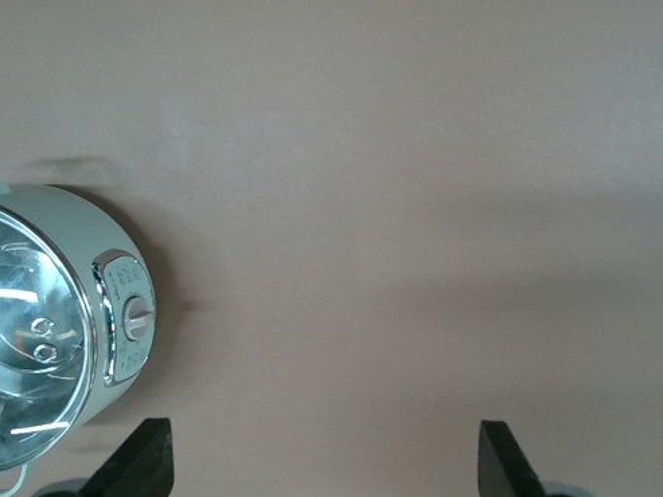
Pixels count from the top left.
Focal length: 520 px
range to the spot at x=659, y=163: 51 centimetres
the spot at x=474, y=167 z-depth: 52 centimetres
camera depth of the spot at x=97, y=478: 12 centimetres
estimated 3D distance, the spot at x=632, y=435 to the spot at x=117, y=321: 54 centimetres
